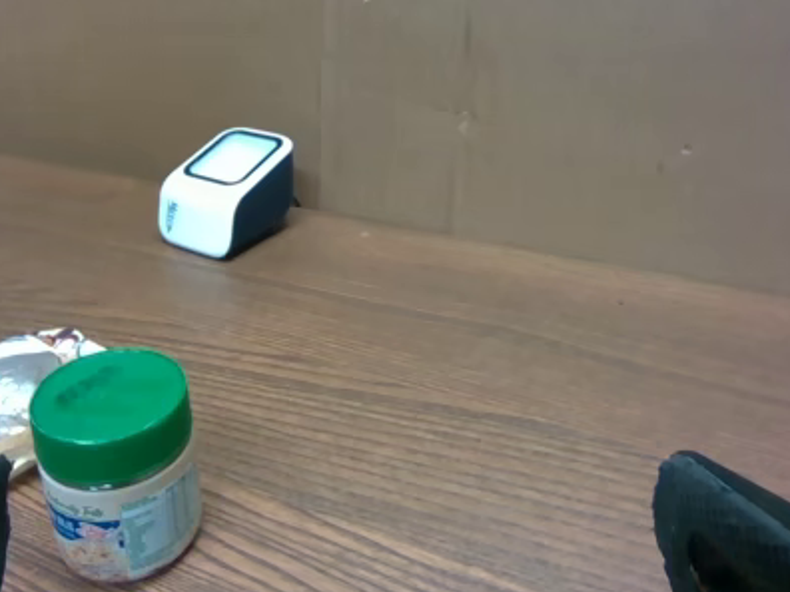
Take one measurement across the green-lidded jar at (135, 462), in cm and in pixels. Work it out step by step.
True size: about 5.9 cm
Endpoints: (43, 477), (191, 453)
Size in pixels = sqrt((191 - 43)^2 + (477 - 453)^2) = 150 px
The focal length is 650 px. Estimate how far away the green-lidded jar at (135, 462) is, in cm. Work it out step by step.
Distance = focal length * true size / size in pixels = 650 * 5.9 / 150 = 25.6 cm
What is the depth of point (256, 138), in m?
0.632
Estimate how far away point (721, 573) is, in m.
0.080
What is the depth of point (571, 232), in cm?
60.3
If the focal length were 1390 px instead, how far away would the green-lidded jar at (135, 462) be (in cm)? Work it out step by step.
Distance = focal length * true size / size in pixels = 1390 * 5.9 / 150 = 54.7 cm
